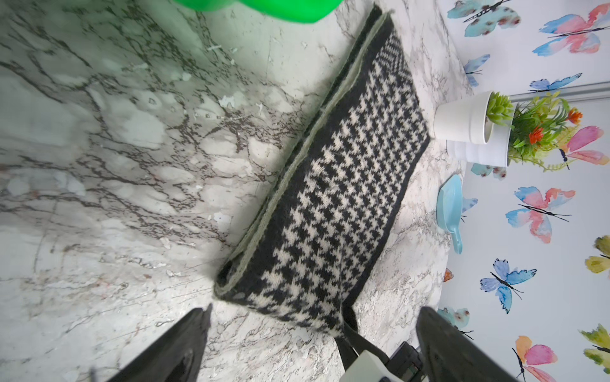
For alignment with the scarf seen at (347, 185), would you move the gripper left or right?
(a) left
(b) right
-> (b) right
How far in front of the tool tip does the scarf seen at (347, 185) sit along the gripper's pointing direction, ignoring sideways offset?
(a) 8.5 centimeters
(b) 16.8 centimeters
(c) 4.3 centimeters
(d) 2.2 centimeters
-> (b) 16.8 centimeters
